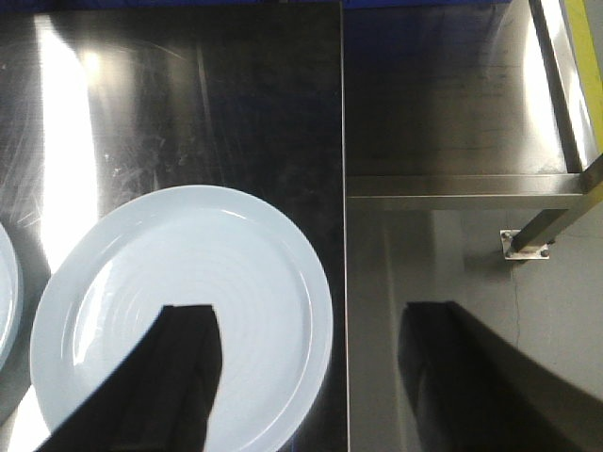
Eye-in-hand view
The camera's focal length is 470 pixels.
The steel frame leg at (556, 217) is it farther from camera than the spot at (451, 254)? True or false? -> false
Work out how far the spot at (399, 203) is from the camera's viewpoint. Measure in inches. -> 30.7 in.
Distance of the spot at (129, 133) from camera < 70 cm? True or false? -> true
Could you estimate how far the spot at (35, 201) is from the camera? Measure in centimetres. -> The spot at (35, 201) sits about 34.8 cm away.
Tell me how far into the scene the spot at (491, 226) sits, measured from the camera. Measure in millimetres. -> The depth is 1151 mm.
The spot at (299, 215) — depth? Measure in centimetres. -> That's 32.5 cm.
